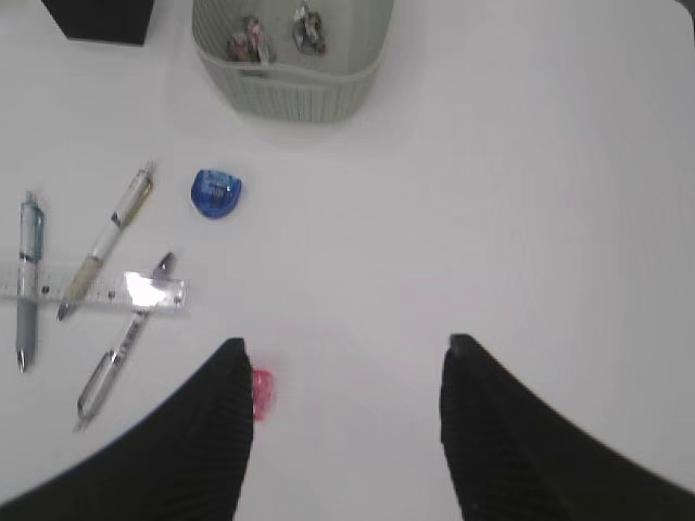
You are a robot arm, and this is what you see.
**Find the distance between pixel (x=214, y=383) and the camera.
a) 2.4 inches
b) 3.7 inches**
b)

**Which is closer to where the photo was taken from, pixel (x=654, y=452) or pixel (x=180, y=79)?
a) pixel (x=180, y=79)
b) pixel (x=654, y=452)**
b)

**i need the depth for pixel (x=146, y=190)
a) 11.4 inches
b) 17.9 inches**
b)

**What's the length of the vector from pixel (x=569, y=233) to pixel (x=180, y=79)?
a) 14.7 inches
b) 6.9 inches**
a)

